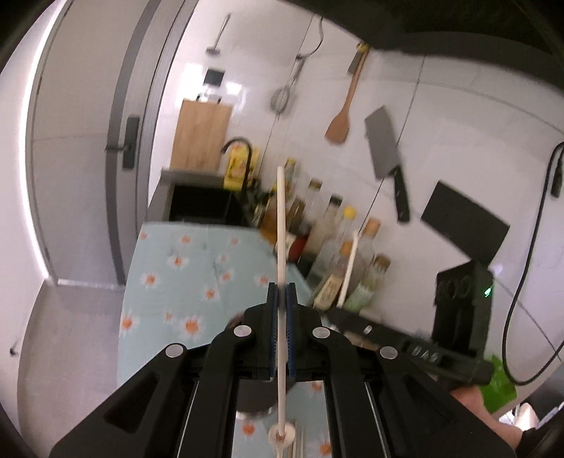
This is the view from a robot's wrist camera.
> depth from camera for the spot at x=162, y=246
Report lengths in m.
The spot at x=162, y=246 sits about 0.541 metres away.
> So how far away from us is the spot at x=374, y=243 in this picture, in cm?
Roughly 48.0 centimetres.
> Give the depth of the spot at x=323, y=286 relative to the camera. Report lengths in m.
That's 0.473 metres.
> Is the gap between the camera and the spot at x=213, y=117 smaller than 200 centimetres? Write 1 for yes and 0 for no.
1
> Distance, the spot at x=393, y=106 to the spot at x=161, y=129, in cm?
About 98.7 centimetres apart.
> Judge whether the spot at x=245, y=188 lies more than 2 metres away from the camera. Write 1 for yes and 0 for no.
0
